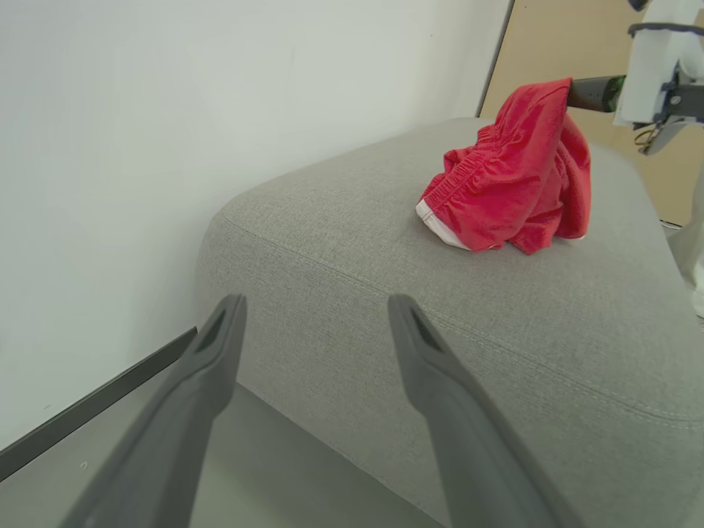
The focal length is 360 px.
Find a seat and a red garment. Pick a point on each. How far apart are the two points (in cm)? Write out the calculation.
Seat: pixel (516, 337), depth ≈ 27.8 cm
Red garment: pixel (516, 177), depth ≈ 29.0 cm
Offset in the image plane ≈ 12.9 cm
Depth offset = 29.0 - 27.8 = 1.2 cm
Total distance = √(offset in the image plane² + depth offset²) = √(12.9² + 1.2²) = 13.0 cm
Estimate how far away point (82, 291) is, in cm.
44.3
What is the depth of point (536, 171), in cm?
28.6
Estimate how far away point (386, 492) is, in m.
0.481
